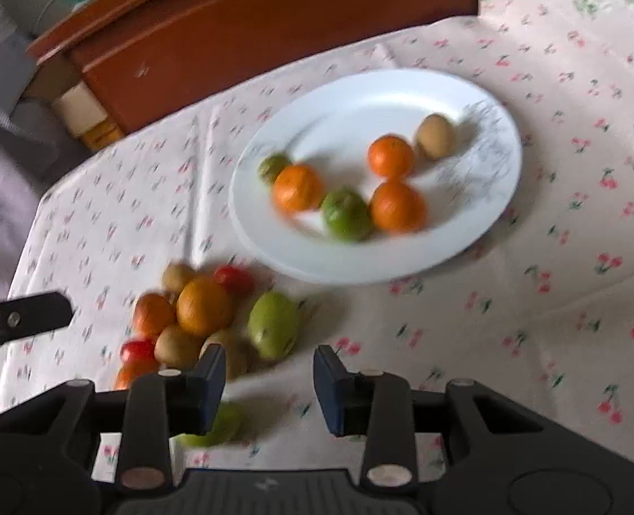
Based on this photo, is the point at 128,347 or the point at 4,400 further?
the point at 4,400

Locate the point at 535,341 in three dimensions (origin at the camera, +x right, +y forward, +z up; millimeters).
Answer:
(107, 181, -40)

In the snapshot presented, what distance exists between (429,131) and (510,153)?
0.181 ft

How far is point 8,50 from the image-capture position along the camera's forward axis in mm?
481

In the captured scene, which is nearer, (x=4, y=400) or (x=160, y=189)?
(x=4, y=400)

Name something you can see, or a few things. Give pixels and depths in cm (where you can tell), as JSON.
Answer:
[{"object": "green fruit", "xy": [214, 427]}, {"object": "white oval plate", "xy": [362, 102], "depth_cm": 32.5}]

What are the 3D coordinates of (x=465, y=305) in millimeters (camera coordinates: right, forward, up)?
(77, 207, -24)

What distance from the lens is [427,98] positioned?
0.986 feet

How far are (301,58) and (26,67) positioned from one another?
0.48 metres

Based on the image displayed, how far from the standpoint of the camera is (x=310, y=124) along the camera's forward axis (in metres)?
0.33

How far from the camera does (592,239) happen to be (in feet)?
0.66

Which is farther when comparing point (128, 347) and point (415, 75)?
point (415, 75)

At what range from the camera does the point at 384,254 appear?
23.2 cm

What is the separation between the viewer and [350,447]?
182 mm

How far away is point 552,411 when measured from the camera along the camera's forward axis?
0.16 meters

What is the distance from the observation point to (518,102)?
11.11 inches

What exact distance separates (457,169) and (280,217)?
4.72 inches

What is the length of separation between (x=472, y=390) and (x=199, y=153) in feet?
1.13
